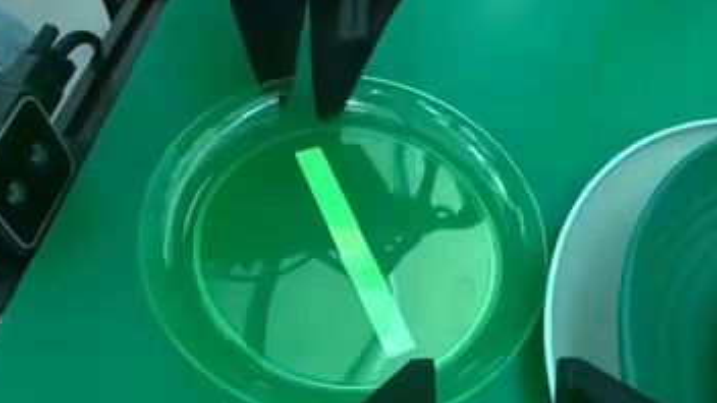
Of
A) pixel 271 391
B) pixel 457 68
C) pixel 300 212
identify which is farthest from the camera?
pixel 457 68

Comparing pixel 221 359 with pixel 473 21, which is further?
pixel 473 21

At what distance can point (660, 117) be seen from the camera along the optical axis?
32.9 cm

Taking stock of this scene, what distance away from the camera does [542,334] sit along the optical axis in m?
0.256

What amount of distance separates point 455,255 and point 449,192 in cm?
3.2

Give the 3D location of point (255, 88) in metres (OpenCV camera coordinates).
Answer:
(-0.045, -0.050, 0.310)

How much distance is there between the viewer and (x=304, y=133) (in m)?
0.306

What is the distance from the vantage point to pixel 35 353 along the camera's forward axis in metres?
0.243

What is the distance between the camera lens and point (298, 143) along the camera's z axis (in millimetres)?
303

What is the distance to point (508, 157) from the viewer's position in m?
0.306

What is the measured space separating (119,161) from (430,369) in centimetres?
22.7

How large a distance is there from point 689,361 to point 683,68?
179 mm

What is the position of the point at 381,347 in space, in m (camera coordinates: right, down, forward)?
(0.009, 0.056, 0.251)

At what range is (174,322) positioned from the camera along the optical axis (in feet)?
0.821

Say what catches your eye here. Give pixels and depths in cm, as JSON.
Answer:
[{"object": "small translucent green plate", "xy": [324, 247], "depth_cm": 27.5}]

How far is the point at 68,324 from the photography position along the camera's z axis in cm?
25.0

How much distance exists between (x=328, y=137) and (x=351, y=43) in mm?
50
